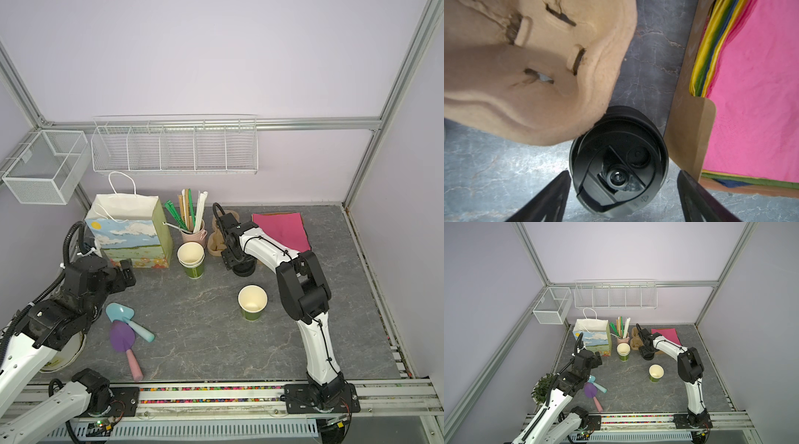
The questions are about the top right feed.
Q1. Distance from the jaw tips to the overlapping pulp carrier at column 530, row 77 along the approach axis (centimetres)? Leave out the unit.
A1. 3

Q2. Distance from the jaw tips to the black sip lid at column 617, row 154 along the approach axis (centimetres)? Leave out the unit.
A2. 1

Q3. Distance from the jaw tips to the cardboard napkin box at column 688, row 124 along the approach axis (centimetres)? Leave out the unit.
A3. 3

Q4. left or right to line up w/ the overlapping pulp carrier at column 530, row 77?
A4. left

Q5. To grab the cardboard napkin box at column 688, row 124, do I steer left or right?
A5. right

